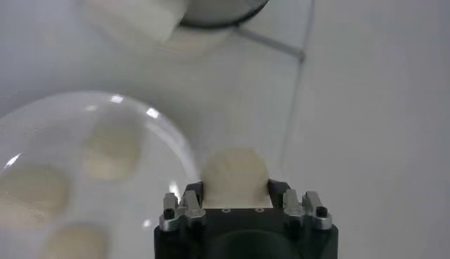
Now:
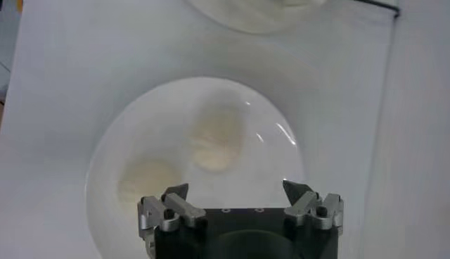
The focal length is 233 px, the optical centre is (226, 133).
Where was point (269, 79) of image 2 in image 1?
[174, 100]
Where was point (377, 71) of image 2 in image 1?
[281, 103]
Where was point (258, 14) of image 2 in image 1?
[168, 42]
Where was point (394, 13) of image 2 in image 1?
[300, 57]
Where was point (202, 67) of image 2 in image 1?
[106, 82]
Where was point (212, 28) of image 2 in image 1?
[121, 49]
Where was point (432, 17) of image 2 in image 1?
[330, 65]
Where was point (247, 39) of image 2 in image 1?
[155, 63]
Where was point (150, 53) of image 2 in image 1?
[52, 64]
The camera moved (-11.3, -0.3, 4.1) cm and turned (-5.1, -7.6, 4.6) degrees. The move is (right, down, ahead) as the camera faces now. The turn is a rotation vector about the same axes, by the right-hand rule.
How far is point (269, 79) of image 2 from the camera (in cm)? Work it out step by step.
Match in image 1: (174, 100)
Lens distortion: small
Without the rotation = (174, 100) rotated by (5.1, 7.6, -4.6) degrees = (202, 83)
Parallax in x = 202 − 269 = -67 px
Pixels from centre = 202 − 226 = -24 px
Depth = (focal length × move right − pixels from centre × move ahead) ÷ parallax = (233 × (-11.3) − (-24) × 4.1) ÷ (-67) = (-2632.9 − (-98.4)) ÷ (-67) = -2534.5 ÷ (-67) = 37.8 cm
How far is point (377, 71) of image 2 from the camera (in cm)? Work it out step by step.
Match in image 1: (281, 103)
Lens distortion: small
Without the rotation = (281, 103) rotated by (5.1, 7.6, -4.6) degrees = (312, 74)
Parallax in x = 312 − 377 = -65 px
Pixels from centre = 312 − 226 = 86 px
Depth = (focal length × move right − pixels from centre × move ahead) ÷ parallax = (233 × (-11.3) − 86 × 4.1) ÷ (-65) = (-2632.9 − 352.6) ÷ (-65) = -2985.5 ÷ (-65) = 45.9 cm
